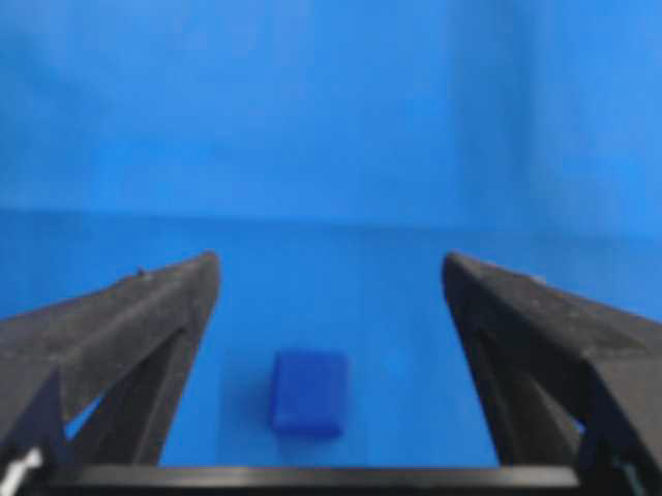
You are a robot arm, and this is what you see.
How much farther into the scene does pixel (422, 319) lie than the block at (309, 394)? Roughly is fine.
7 cm.

How far is pixel (553, 226) from where the picture was taken? Roughly is fine.
41 cm.

Report the depth value at pixel (29, 427). Roughly is fine.
9 cm.

So how far away from us is pixel (102, 215) in this picture? Roughly is fine.
40 cm.

Taking 31 cm as the threshold, is pixel (339, 41) beyond it from the camera?
Yep.

I'd like the distance from the camera to pixel (450, 366). Roughly is fine.
36 cm.

Give the depth of pixel (196, 125) relative to the camera. Roughly is fine.
43 cm.

Straight-line distance, the block at (309, 394) to pixel (196, 125)? Roughly is fine.
21 cm.

